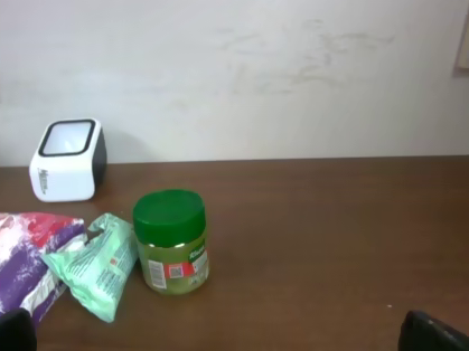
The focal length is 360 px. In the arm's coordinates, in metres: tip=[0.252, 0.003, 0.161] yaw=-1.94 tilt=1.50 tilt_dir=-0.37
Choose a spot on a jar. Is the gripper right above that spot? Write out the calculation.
Jar: pixel (171, 239)
Spot straight below the gripper: below the image
Offset right in the image: about -0.043 m
Offset up in the image: about 0.194 m
Image right, in the arm's axes = (cos(yaw), sin(yaw)) = (cos(-1.94), sin(-1.94)) = (-0.361, -0.933)
Image up, in the arm's axes = (-sin(yaw), cos(yaw)) = (0.933, -0.361)
Move = offset right * image right + offset up * image up = -0.043 * (-0.361, -0.933) + 0.194 * (0.933, -0.361) = (0.197, -0.030) m
Target = tip + move = (0.252, 0.003) + (0.197, -0.030) = (0.449, -0.027) m
Distance to move = sqrt(0.197^2 + (-0.030)^2) = 0.199 m
Lined up (within 0.02 m)? 0.199 >= 0.02, so no
